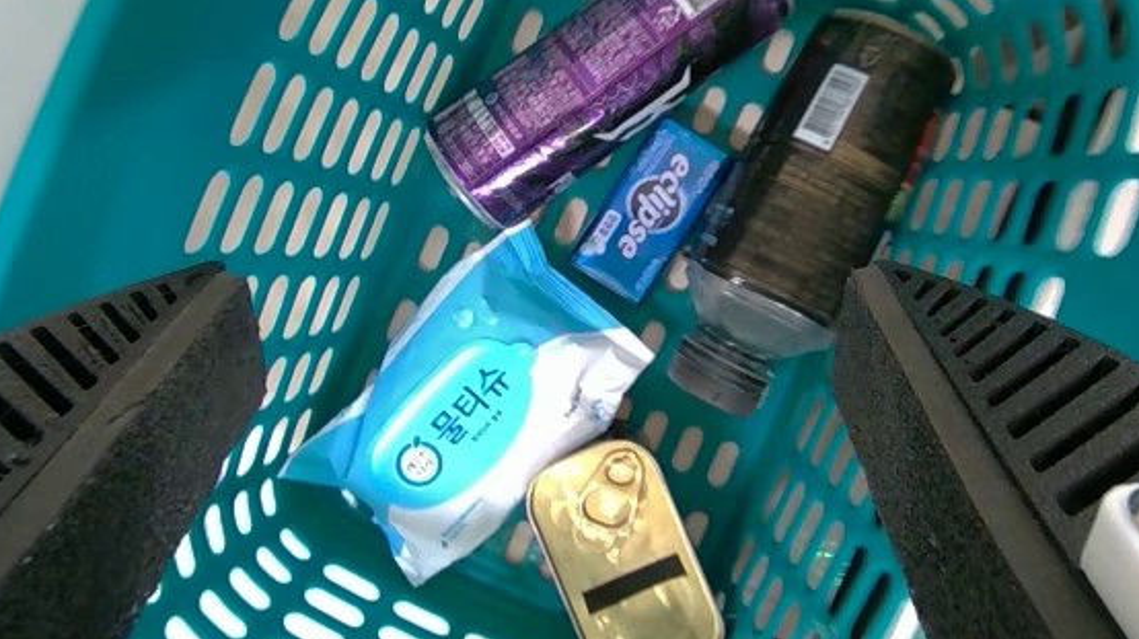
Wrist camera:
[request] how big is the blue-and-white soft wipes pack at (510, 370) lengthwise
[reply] About 12.2 cm.
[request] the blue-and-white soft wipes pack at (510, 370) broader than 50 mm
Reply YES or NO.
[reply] YES
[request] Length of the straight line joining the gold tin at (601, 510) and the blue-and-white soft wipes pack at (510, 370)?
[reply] My estimate is 6.7 cm.
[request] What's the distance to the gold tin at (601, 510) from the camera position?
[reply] Around 32.2 cm.
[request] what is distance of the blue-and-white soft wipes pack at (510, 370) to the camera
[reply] About 32.3 cm from the camera.
